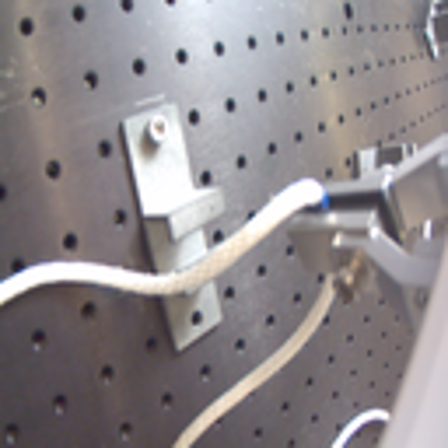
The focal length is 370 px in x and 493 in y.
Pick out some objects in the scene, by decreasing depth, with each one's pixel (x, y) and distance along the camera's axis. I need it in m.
silver metal bracket: [365, 162], 0.273 m
silver metal bracket: [173, 211], 0.148 m

